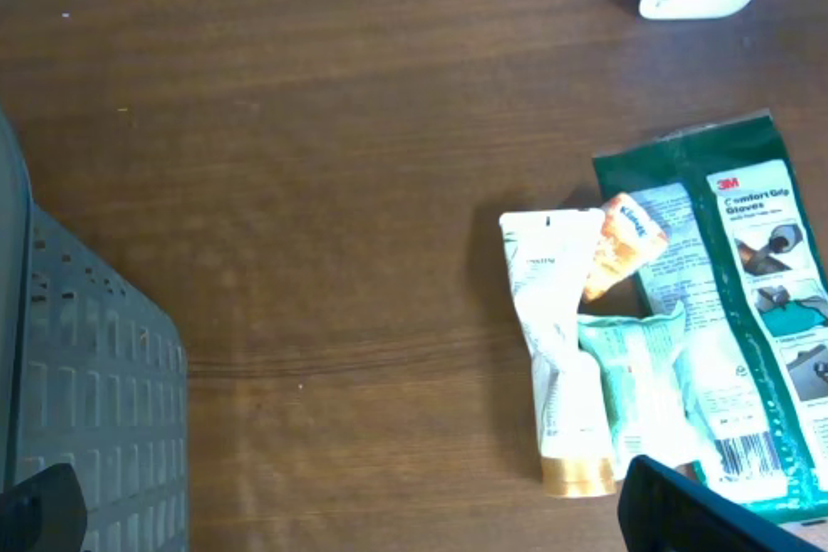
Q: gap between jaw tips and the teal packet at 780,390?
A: 424mm
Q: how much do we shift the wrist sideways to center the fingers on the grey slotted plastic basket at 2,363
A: 108mm left
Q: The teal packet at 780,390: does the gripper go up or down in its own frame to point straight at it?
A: down
